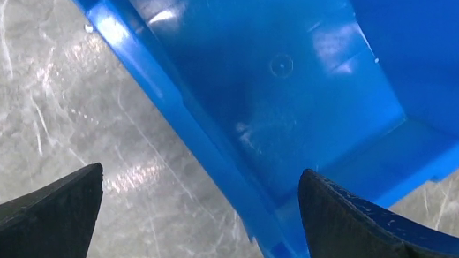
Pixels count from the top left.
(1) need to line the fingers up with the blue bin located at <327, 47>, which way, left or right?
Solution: right
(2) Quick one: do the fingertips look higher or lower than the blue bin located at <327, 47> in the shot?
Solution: lower
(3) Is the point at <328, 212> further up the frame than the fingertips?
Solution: no
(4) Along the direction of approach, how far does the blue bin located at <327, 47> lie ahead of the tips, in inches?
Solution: 5.0 inches
